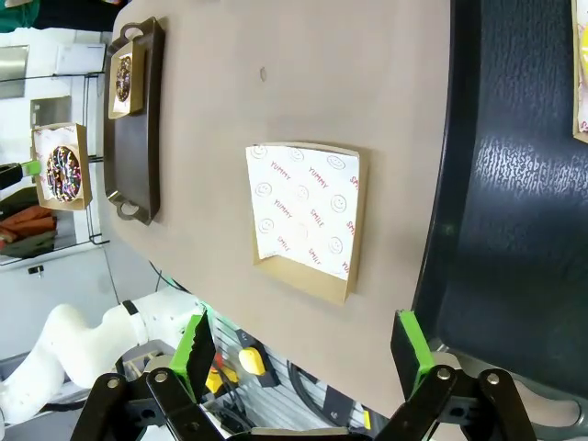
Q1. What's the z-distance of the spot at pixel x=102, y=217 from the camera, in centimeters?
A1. Approx. 353 centimeters.

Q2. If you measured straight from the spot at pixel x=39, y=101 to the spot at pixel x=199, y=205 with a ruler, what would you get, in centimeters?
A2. Approx. 385 centimeters.

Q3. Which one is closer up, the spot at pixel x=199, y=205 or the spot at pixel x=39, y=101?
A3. The spot at pixel x=199, y=205.

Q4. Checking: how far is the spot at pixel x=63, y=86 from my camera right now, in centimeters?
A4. Approx. 297 centimeters.

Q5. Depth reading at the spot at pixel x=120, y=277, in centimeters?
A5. Approx. 344 centimeters.

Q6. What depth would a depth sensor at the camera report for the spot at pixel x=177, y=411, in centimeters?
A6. Approx. 7 centimeters.

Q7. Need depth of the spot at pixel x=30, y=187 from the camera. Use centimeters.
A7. Approx. 273 centimeters.

